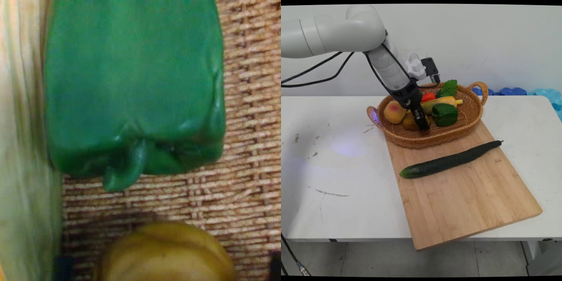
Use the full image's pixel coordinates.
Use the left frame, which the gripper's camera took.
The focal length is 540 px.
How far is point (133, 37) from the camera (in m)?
0.180
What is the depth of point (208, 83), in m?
0.175
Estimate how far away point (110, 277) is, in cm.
19.2
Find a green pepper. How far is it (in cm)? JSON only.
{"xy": [132, 85], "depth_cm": 17.8}
